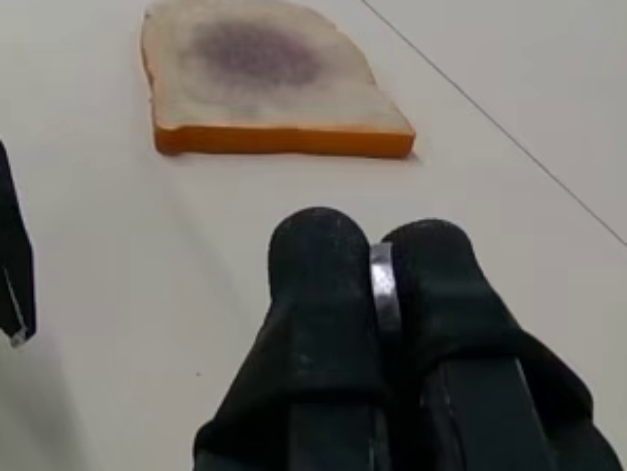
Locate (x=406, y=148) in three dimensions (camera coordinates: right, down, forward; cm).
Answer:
(3.9, -3.7, 34.9)

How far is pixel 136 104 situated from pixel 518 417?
0.983ft

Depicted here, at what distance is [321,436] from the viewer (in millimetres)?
63

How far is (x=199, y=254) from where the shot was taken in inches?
10.77

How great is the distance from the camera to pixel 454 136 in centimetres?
38.1

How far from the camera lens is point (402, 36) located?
466 millimetres

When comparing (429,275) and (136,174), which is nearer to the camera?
(429,275)

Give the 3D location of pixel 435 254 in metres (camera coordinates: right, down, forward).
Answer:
(0.014, 0.002, 0.092)

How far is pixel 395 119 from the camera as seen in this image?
1.163ft

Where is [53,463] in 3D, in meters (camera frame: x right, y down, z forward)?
(-0.063, 0.055, 0.200)

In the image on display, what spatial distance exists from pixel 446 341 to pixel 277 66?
31.3 centimetres

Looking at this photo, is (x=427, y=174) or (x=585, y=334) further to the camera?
(x=427, y=174)

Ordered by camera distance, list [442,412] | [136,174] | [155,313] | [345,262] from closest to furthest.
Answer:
[442,412]
[345,262]
[155,313]
[136,174]

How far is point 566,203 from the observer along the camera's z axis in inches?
13.85

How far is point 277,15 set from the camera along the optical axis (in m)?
0.42

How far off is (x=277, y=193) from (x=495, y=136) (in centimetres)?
12.9

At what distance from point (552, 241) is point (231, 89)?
0.473 ft

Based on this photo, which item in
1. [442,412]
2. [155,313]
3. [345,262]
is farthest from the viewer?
[155,313]

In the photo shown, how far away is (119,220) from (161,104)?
2.62 inches

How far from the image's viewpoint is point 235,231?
287mm

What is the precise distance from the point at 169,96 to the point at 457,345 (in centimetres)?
27.5

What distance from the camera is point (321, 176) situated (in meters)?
0.33

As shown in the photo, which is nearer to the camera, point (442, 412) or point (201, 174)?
point (442, 412)
